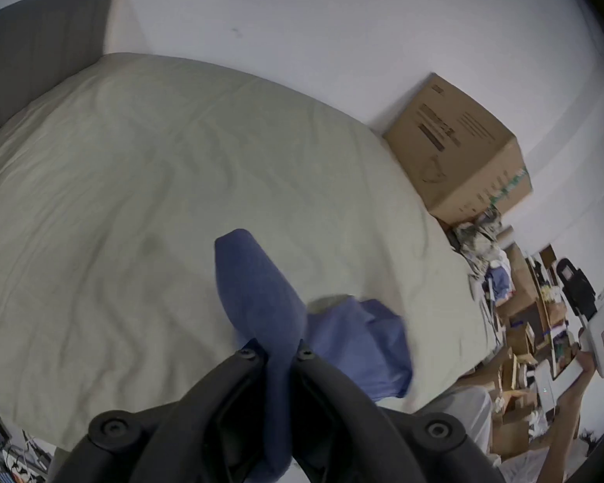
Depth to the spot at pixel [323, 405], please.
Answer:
61 millimeters
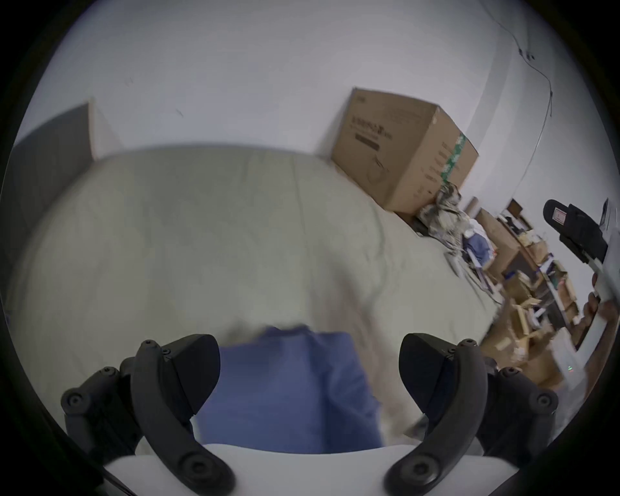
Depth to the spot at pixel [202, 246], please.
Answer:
320 millimeters
